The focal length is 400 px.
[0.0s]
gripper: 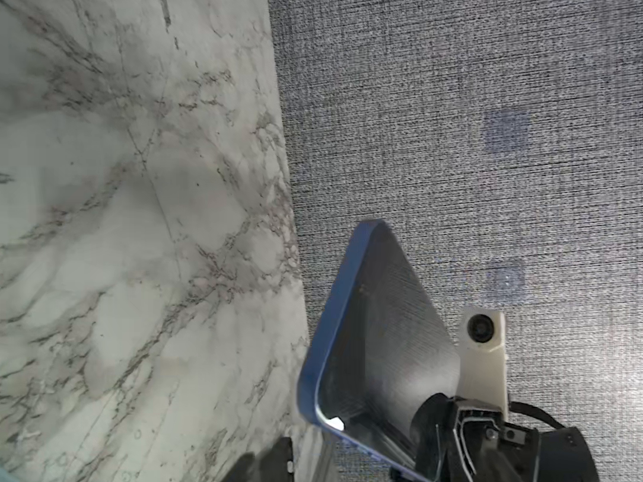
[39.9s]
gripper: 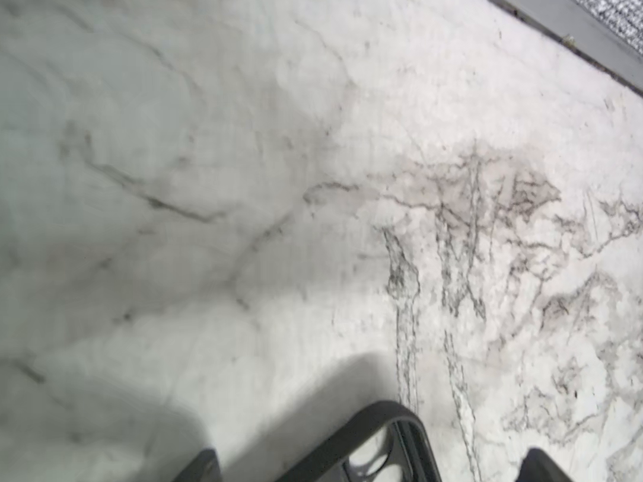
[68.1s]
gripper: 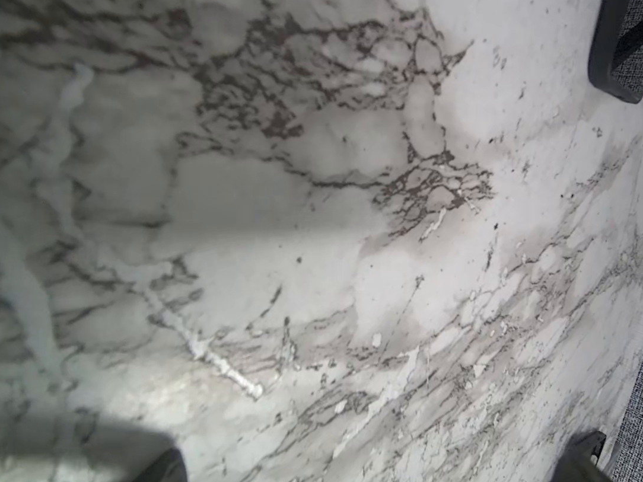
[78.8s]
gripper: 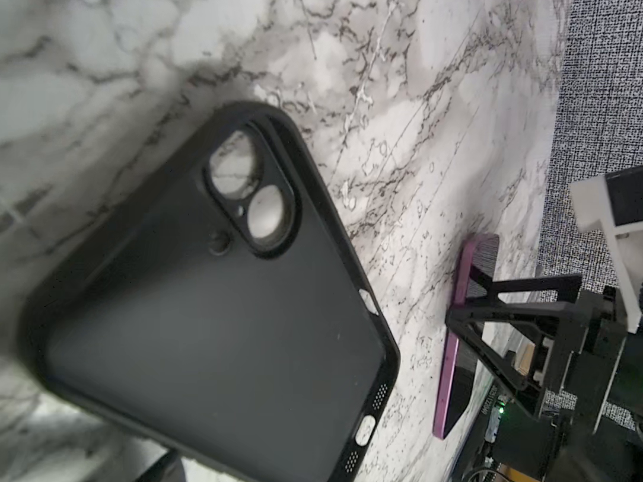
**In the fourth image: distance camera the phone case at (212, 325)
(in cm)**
11.2

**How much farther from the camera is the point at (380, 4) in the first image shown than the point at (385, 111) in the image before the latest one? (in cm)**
51.9

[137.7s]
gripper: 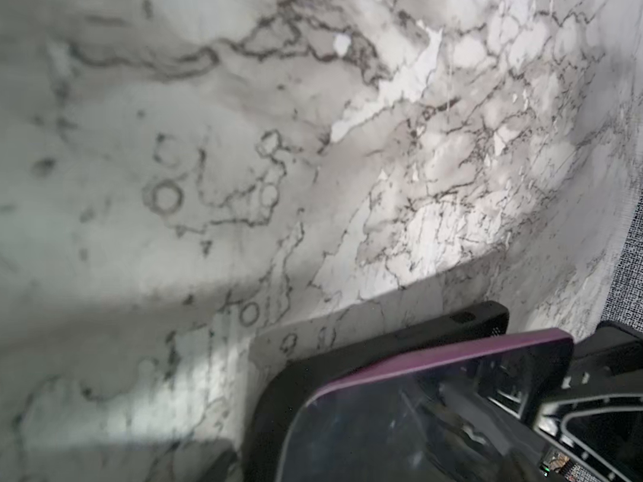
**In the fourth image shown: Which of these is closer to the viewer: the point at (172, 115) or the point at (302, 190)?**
point at (172, 115)

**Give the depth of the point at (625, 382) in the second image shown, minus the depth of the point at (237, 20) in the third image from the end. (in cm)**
14.1

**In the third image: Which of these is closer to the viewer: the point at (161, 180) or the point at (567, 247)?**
point at (161, 180)

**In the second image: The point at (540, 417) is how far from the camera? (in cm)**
17.5

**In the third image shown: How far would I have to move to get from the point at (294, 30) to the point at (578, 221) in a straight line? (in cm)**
21.6

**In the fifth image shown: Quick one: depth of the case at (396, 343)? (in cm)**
12.4

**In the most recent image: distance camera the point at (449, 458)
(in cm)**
14.0

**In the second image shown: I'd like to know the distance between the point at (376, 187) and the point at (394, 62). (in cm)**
3.8

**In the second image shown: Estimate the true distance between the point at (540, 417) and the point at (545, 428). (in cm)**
0.8

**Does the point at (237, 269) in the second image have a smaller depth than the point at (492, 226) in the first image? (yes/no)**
yes

